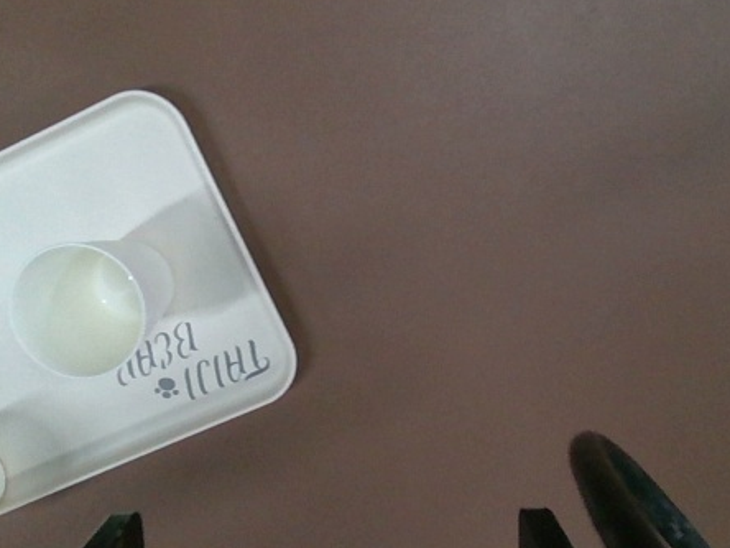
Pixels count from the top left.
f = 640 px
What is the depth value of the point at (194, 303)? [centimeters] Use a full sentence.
The camera's distance to the point at (194, 303) comes out to 42.8 cm.

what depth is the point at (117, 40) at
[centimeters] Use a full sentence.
The estimated depth of the point at (117, 40) from the camera is 39.9 cm.

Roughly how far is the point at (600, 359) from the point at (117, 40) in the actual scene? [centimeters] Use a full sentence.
Measured in 3D, the distance from the point at (600, 359) to the point at (117, 40) is 37.7 cm.

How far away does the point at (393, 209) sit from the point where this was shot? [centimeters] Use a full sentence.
Relative to the camera, the point at (393, 209) sits at a depth of 41.5 cm.

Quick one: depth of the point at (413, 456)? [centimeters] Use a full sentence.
In this image, the depth of the point at (413, 456) is roughly 44.7 cm.

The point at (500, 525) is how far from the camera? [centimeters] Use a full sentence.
As far as I can tell, the point at (500, 525) is 45.5 cm from the camera.

